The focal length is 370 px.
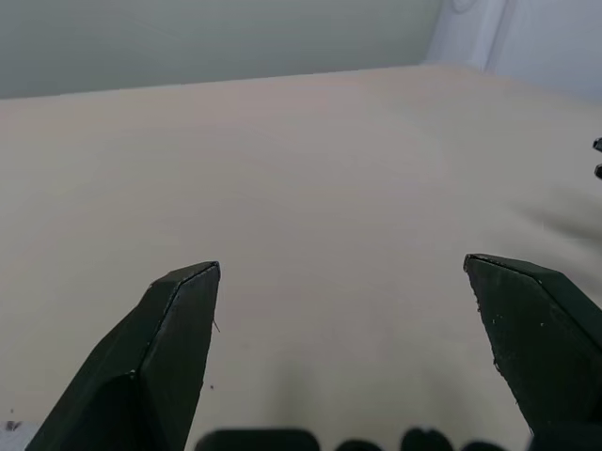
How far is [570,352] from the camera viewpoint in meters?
0.06

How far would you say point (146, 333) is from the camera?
0.07 m

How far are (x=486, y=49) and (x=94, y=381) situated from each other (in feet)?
3.75

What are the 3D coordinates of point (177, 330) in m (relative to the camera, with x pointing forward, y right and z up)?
(0.072, -0.024, -0.020)

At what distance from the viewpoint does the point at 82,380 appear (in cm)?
5.9

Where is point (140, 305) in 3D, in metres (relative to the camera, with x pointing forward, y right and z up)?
(0.072, -0.031, -0.015)

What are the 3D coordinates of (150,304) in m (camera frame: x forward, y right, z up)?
(0.072, -0.030, -0.015)

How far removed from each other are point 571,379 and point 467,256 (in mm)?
47

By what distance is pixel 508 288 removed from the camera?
85mm

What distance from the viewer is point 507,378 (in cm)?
8.5

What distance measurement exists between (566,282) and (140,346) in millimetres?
81

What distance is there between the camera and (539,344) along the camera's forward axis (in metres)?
0.07

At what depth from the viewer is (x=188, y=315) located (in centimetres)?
8.0

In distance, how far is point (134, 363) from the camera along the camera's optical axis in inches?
2.36

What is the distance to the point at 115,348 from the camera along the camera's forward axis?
6.3cm

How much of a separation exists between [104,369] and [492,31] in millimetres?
1141
